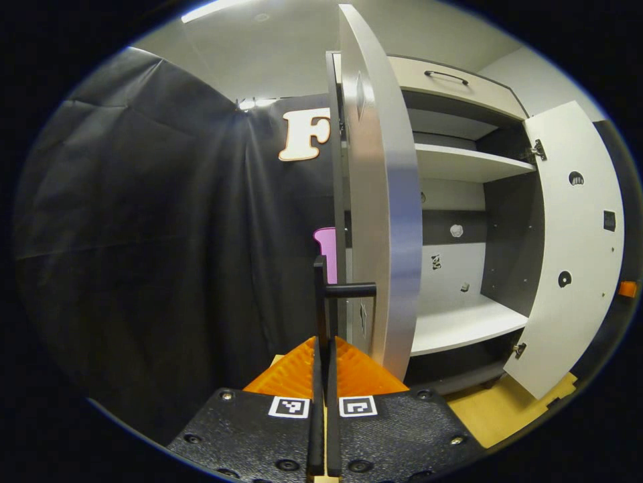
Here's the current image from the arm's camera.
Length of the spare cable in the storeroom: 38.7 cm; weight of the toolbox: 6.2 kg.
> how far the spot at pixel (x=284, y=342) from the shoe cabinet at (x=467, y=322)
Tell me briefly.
Roughly 91.0 cm.
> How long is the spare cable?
The spare cable is 38.7 cm long.
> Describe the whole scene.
A black gripper with orange parts and square printed markers reaches toward a cabinet door's dark handle. The cabinet stands open, showing white shelves and dark inner sides, with a drawer above and another open door on the right. Black sheeting hangs on the left, with a pale letter F and part of a purple shape near the cabinet.
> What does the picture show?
A fisheye view of a black gripper at the handle of an open cabinet door, with a dark curtain on the left.
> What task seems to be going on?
Opening or closing a cabinet door.
